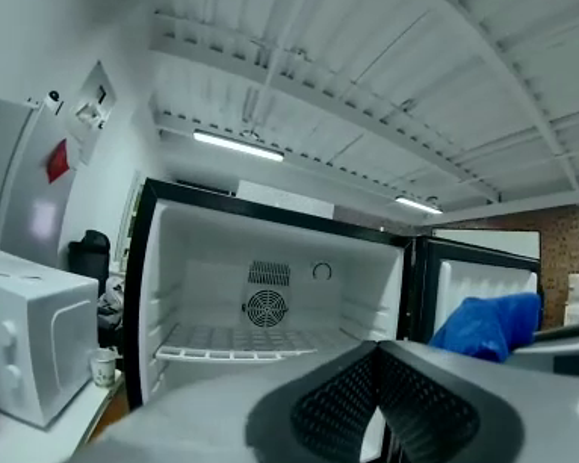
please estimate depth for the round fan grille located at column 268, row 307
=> Roughly 49.8 cm.
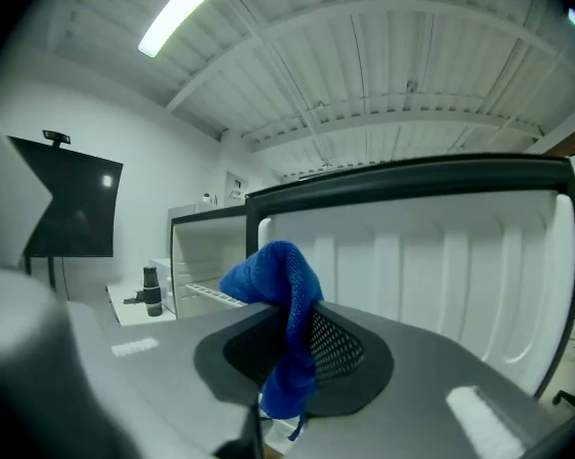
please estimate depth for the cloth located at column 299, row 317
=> Roughly 8.8 cm.
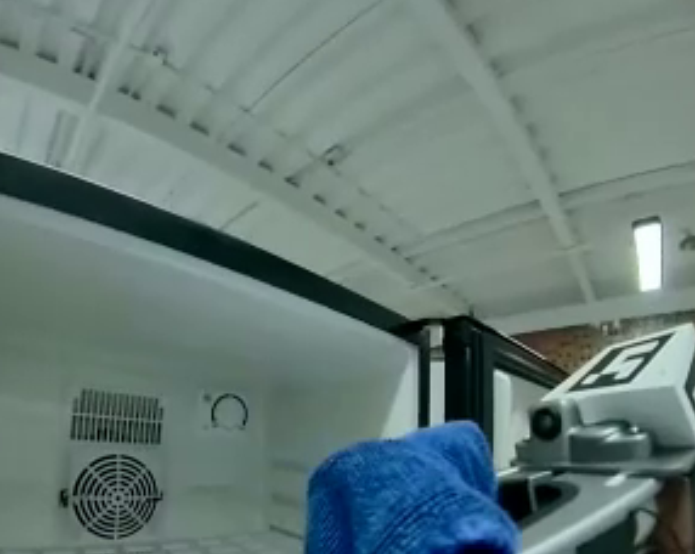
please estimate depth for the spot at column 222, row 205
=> Roughly 291.3 cm.
